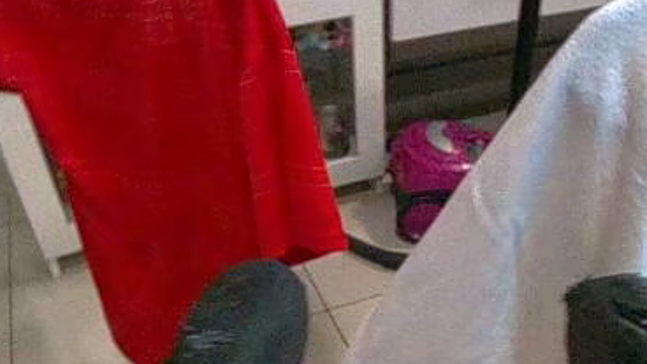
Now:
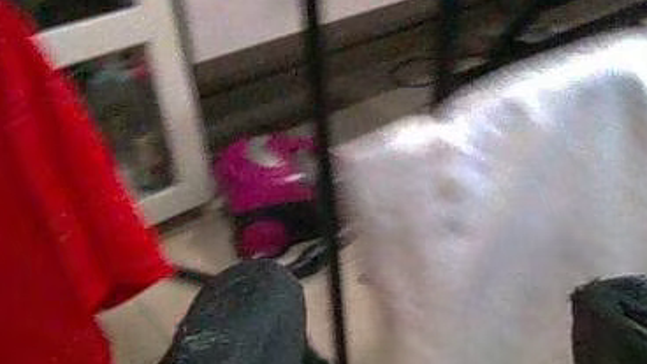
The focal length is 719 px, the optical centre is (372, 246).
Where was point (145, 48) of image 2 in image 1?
[348, 21]
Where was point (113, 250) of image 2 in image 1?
[308, 211]
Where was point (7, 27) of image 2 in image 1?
out of view
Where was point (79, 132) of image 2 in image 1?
[300, 98]
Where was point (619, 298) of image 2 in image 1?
on the gripper
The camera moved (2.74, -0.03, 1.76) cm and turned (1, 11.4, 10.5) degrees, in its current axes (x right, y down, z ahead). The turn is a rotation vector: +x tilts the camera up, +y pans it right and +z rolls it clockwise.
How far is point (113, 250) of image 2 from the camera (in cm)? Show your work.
Same point in image 1: (308, 211)
Lens distortion: small
Corrected for the turn = (308, 211) rotated by (-1, -11.4, -10.5) degrees = (156, 249)
Disparity in x = 156 - 113 = 43 px
Pixels from centre = 156 - 372 = -216 px
Depth = (focal length * move right - pixels from centre * move ahead) / disparity = (719 * 2.74 - (-216) * 1.76) / 43 = (1970.06 - (-380.16)) / 43 = 2350.22 / 43 = 54.7 cm
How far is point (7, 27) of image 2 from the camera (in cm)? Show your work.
Same point in image 1: out of view, so can't triangulate
Depth: about 47.9 cm
